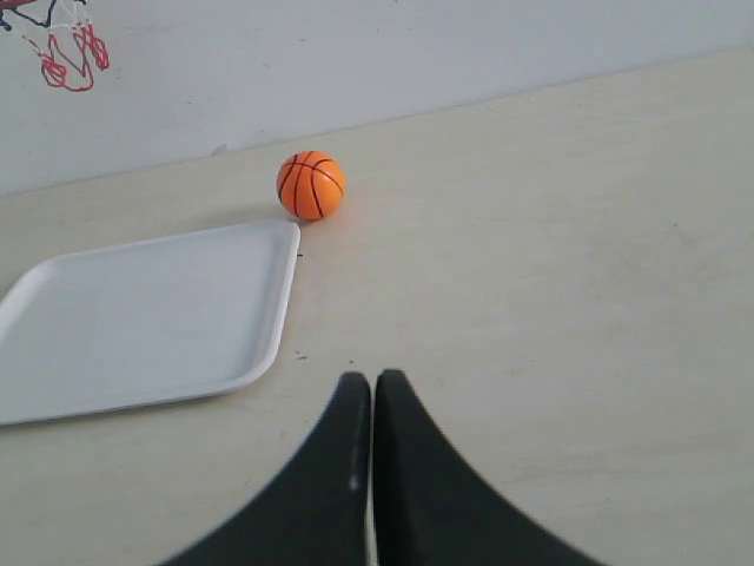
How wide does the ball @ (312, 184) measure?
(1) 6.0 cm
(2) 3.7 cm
(1) 6.0 cm
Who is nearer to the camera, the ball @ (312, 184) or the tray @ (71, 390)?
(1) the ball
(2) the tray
(2) the tray
